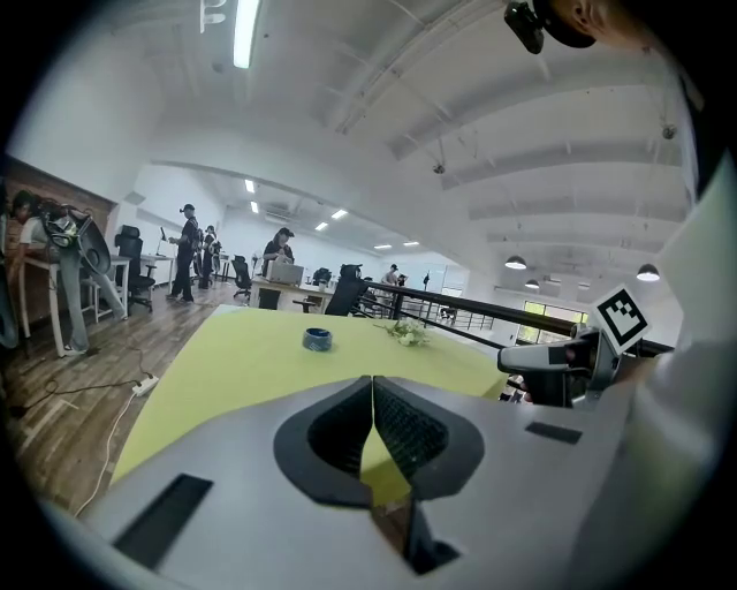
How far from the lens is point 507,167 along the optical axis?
2.313 metres

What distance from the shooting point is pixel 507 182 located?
2.744 meters

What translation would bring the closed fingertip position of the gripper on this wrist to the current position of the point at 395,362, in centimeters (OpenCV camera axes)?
(7.2, 16.2, 40.4)

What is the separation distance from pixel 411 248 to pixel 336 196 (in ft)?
11.462

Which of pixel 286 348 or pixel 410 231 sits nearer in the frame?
pixel 286 348

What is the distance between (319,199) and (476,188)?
138.02 inches

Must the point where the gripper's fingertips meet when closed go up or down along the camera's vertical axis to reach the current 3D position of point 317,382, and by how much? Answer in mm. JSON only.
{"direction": "down", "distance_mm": 134}

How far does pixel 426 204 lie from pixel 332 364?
406.8 centimetres

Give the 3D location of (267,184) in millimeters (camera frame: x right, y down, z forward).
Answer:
(-1513, -1606, 2121)

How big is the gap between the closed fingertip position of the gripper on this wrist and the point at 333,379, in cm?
29.6

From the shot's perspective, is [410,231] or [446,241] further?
[446,241]

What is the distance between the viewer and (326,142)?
88.66 inches

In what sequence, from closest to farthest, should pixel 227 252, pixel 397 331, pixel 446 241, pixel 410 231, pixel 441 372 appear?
1. pixel 441 372
2. pixel 397 331
3. pixel 410 231
4. pixel 446 241
5. pixel 227 252

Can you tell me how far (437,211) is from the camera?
12.390 ft

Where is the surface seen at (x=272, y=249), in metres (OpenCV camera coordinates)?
(-1.551, -0.695, 2.519)

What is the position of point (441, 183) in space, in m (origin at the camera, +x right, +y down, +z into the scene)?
(1.716, -2.617, 3.592)

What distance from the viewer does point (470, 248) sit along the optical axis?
4755mm

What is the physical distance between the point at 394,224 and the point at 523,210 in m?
3.314

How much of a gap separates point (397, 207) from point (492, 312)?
9.556 feet

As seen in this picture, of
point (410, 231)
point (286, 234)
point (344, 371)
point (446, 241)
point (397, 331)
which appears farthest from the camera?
point (446, 241)

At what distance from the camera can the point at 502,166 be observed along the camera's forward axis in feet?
7.778

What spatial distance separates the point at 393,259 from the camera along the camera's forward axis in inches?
232.42

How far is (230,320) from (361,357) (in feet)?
1.560

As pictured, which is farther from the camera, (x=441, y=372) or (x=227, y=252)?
(x=227, y=252)

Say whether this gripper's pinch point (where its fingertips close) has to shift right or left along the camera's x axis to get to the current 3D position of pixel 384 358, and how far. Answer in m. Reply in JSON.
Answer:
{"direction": "right", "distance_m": 0.037}

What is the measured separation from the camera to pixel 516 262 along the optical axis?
10.773ft

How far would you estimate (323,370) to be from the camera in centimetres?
38.4
